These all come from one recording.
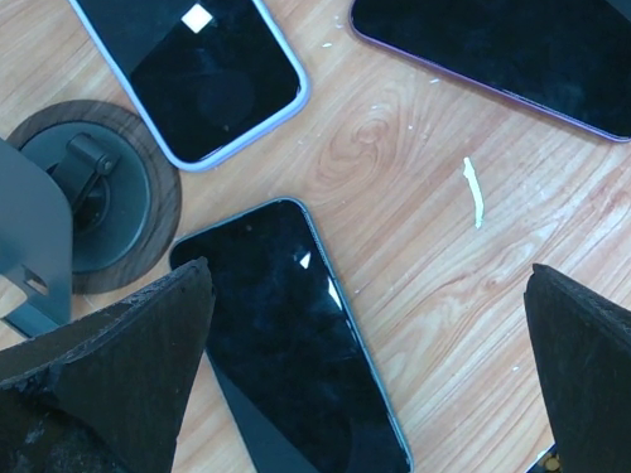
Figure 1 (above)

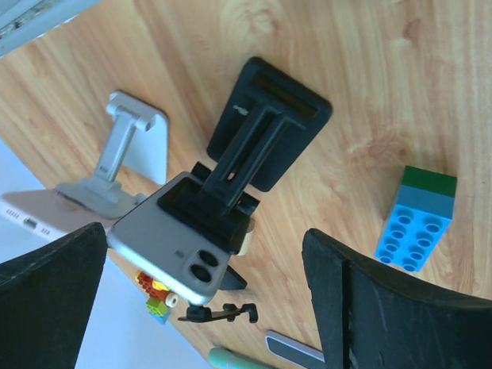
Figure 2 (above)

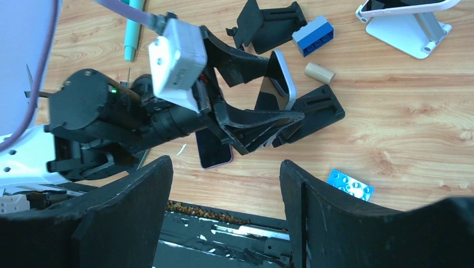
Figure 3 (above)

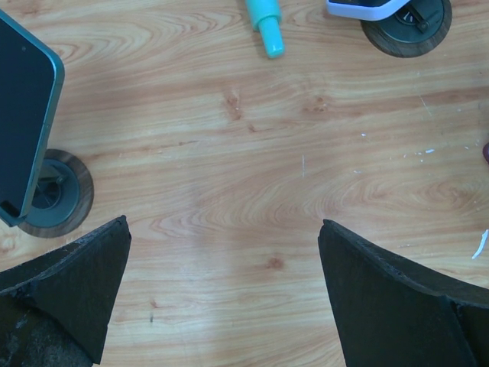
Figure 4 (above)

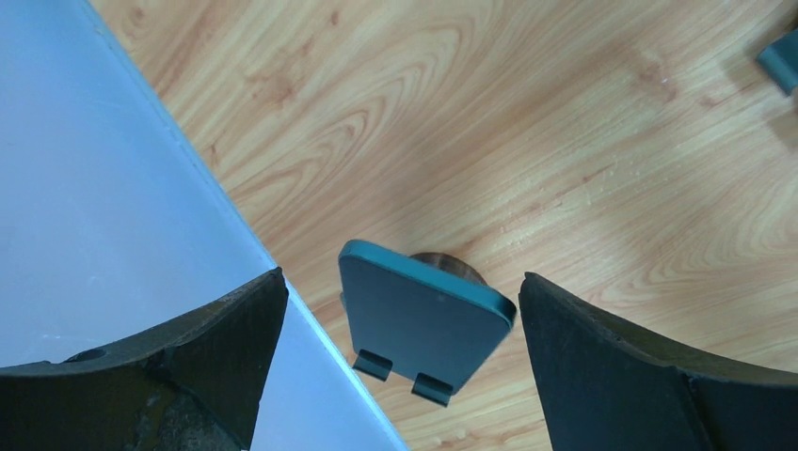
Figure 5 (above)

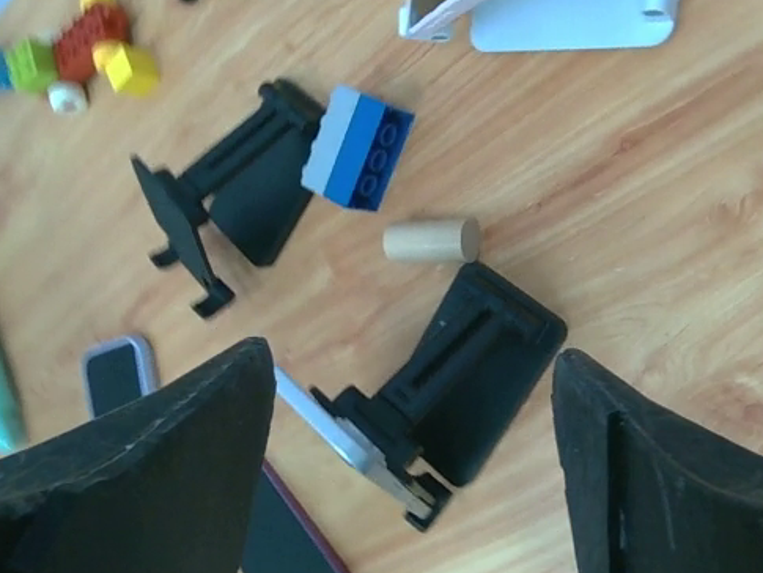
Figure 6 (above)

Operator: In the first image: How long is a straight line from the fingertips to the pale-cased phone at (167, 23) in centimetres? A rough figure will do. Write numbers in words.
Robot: Eighteen centimetres.
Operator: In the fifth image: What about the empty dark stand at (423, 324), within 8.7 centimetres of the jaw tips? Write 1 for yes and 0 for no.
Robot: 1
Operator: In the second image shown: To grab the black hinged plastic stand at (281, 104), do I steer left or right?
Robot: Right.
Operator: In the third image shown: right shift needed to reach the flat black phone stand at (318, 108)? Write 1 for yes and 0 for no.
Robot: 1
